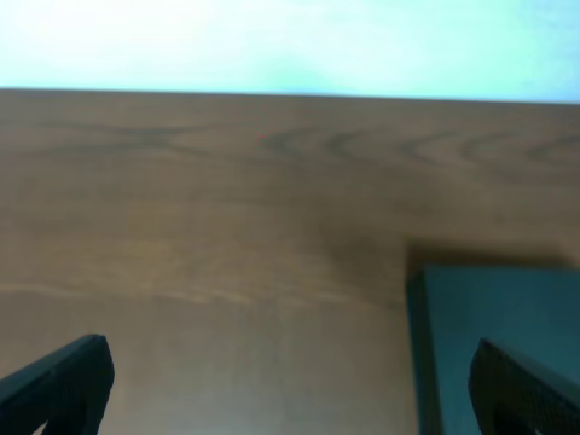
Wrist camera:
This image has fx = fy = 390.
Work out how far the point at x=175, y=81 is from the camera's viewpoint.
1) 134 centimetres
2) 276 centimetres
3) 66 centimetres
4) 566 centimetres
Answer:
3) 66 centimetres
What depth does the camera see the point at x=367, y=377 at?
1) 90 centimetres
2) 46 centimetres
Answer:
2) 46 centimetres
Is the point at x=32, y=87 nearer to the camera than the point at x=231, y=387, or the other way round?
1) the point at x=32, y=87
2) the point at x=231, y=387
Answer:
2) the point at x=231, y=387
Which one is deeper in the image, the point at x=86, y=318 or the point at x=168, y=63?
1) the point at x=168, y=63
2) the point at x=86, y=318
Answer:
1) the point at x=168, y=63
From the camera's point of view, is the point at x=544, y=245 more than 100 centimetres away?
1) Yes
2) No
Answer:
2) No
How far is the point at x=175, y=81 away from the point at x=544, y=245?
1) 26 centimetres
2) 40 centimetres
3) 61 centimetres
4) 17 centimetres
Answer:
3) 61 centimetres
